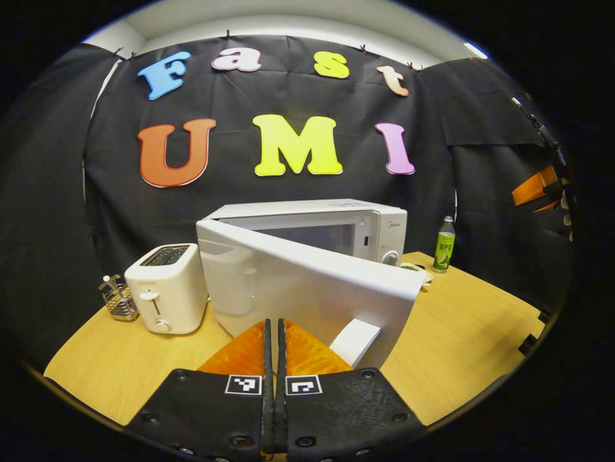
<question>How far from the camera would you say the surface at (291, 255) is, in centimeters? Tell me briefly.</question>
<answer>The range from the camera to the surface at (291, 255) is 15.1 centimeters.</answer>
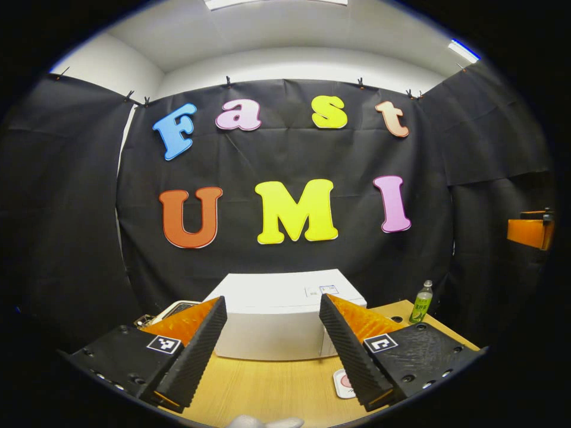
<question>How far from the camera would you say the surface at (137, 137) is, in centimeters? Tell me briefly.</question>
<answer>The range from the camera to the surface at (137, 137) is 68.7 centimeters.</answer>
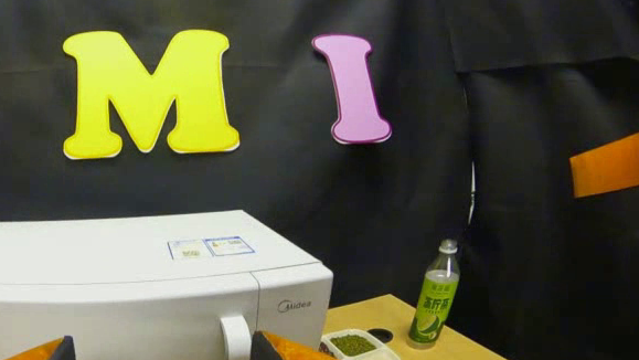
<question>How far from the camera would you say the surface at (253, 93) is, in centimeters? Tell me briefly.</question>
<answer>The range from the camera to the surface at (253, 93) is 67.2 centimeters.</answer>
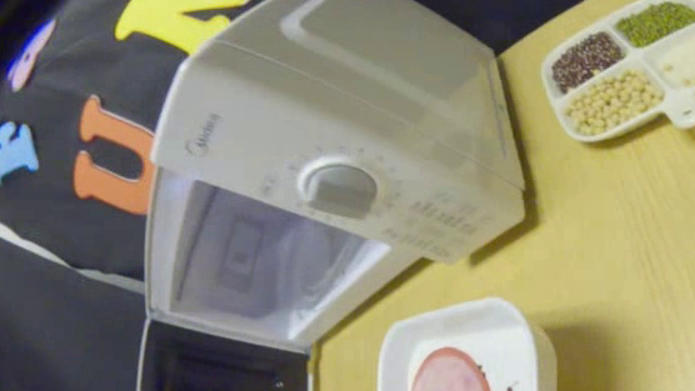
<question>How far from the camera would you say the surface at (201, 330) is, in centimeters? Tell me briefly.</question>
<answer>The range from the camera to the surface at (201, 330) is 47.6 centimeters.</answer>
